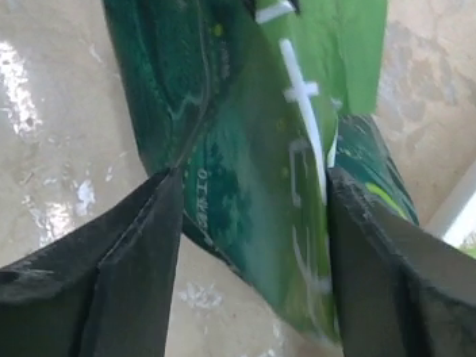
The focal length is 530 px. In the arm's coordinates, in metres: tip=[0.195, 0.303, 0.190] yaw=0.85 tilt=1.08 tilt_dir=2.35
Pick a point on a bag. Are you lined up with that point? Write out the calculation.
Bag: at (246, 88)
Where the gripper would land, going straight down: (242, 186)
Error right in the image ≈ 0.000 m
Error up in the image ≈ 0.029 m
Image right, in the arm's axes = (cos(yaw), sin(yaw)) = (cos(0.85), sin(0.85)) = (0.660, 0.751)
Image up, in the arm's axes = (-sin(yaw), cos(yaw)) = (-0.751, 0.660)
Move = error right × image right + error up × image up = 0.000 × (0.660, 0.751) + 0.029 × (-0.751, 0.660) = (-0.022, 0.019) m
Goal = tip + move = (0.195, 0.303) + (-0.022, 0.019) = (0.173, 0.322) m
Length of the move = √((-0.022)² + 0.019²) = 0.029 m
Lined up (within 0.02 m)? 0.029 ≥ 0.02, so no
